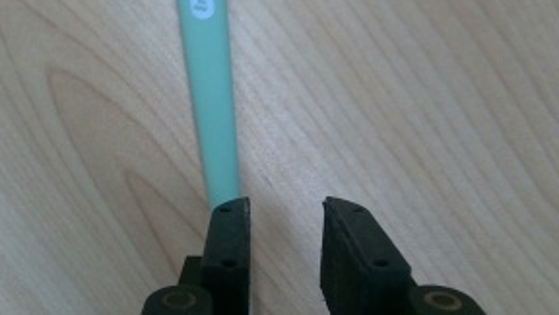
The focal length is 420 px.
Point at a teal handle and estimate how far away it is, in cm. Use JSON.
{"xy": [210, 74], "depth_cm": 12.9}
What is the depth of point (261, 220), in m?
0.14
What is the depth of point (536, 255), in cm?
14.6
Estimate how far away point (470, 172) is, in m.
0.14
